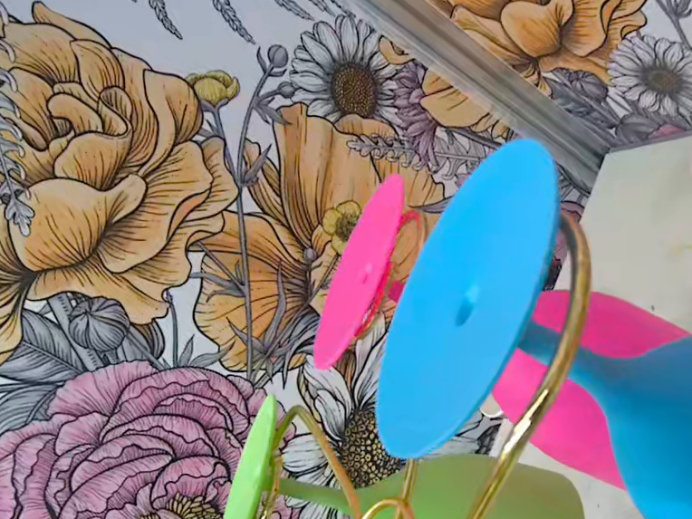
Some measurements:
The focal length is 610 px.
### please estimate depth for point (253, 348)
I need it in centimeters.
72.7 cm or so.

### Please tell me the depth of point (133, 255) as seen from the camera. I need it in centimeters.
The depth is 70.2 cm.

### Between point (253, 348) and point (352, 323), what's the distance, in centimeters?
They're about 51.7 cm apart.

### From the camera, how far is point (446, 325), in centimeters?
Approximately 14.3 cm.

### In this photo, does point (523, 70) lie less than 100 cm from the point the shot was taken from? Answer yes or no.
yes

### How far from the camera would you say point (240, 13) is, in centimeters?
Approximately 72.4 cm.

